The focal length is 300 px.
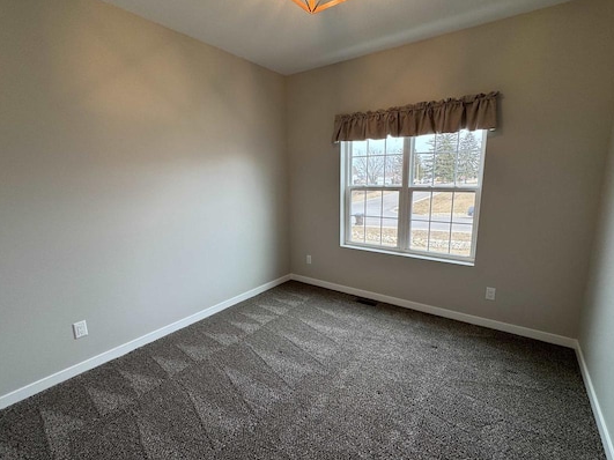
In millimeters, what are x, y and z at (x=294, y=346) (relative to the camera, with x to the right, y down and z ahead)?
(-101, 955, 2451)

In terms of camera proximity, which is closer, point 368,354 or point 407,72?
point 368,354

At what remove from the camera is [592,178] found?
83.2 inches

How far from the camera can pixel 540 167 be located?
229 cm

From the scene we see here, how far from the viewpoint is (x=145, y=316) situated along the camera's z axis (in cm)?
252

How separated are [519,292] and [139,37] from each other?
12.0 ft

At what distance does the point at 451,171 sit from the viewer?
2754 mm

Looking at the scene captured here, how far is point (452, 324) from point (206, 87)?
3.15 metres

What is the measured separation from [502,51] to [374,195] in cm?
161

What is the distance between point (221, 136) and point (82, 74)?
114cm

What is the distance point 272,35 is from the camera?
255cm

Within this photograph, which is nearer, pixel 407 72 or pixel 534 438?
pixel 534 438

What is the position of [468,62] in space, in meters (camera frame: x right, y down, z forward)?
(1.35, -1.39, 2.47)

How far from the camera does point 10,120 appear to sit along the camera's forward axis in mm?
1772

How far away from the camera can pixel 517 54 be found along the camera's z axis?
2.28 meters

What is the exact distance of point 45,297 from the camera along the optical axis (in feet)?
6.49

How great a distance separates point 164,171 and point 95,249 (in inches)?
31.3

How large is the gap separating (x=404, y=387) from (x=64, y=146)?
2729mm

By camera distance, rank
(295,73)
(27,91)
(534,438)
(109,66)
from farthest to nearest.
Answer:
(295,73), (109,66), (27,91), (534,438)

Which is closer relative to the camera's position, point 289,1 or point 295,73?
point 289,1

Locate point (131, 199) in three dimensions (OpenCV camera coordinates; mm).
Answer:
(-1365, -237, 2350)

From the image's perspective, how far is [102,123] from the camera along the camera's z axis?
2142mm

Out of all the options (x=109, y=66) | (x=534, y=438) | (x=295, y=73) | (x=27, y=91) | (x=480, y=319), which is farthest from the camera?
(x=295, y=73)
